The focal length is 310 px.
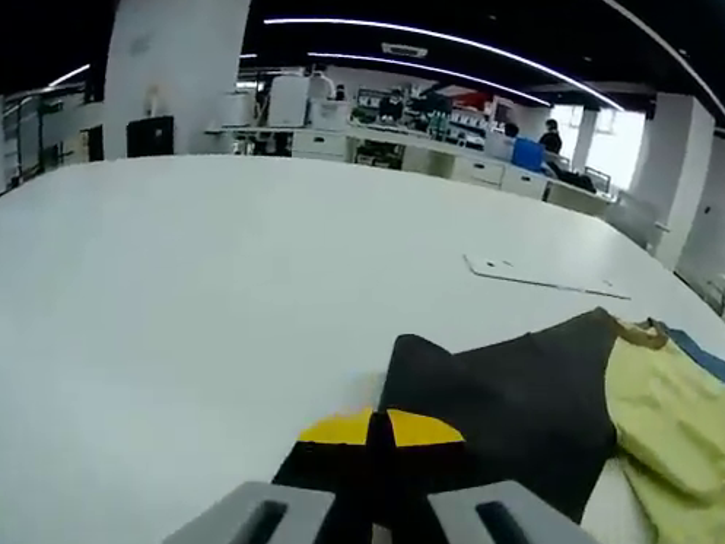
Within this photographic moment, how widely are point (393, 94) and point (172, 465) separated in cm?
611.7

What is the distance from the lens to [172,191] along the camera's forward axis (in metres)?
0.551

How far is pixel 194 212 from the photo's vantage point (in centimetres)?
44.9

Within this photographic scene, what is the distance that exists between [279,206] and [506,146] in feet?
8.204

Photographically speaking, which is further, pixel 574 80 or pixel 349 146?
pixel 574 80

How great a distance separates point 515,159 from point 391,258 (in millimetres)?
2379

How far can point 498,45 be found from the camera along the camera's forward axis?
3.611 metres

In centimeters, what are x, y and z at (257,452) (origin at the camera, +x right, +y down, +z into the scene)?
(-5.8, 9.6, 13.9)

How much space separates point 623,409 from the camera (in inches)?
6.40

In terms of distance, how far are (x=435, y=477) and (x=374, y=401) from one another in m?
0.121

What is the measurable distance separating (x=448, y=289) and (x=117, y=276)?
369mm

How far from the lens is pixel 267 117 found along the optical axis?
1.970 meters

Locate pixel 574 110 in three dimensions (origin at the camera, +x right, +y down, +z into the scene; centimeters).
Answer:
(410.1, -326.3, 440.0)

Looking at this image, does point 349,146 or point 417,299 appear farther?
point 349,146

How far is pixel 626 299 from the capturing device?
0.354 m

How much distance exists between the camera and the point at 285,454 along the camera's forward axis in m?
0.141

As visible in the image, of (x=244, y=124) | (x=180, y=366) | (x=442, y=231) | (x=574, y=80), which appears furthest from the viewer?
(x=574, y=80)

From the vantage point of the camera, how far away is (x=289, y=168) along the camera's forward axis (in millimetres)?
775

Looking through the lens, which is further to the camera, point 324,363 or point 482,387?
point 324,363

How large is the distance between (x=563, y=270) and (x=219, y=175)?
75.7 centimetres

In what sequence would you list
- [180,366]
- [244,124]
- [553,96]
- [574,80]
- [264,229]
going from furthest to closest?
[553,96]
[574,80]
[244,124]
[264,229]
[180,366]

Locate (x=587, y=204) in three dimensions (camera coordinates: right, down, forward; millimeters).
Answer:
(2133, -669, 2333)

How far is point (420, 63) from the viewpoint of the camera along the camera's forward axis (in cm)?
491.1
